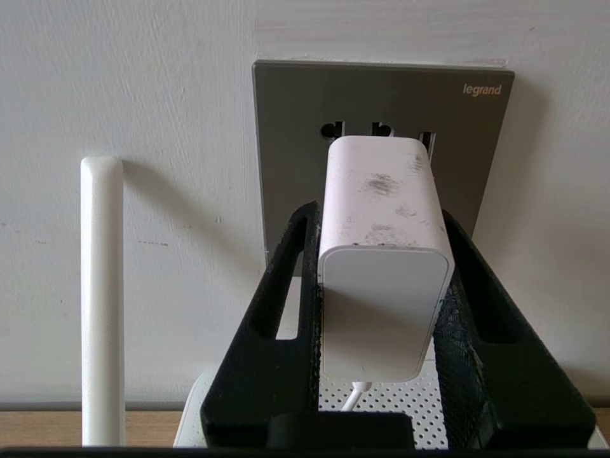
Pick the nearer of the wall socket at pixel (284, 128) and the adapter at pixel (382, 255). The adapter
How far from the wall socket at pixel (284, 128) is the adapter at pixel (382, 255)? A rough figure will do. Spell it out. Three inches
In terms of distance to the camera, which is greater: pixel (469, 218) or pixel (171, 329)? Pixel (171, 329)
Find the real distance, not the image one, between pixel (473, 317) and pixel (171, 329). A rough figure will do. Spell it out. Seven inches
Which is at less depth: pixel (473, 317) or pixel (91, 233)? Pixel (473, 317)
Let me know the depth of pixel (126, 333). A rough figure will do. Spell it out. Nine inches
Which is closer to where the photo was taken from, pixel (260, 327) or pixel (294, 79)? Pixel (260, 327)
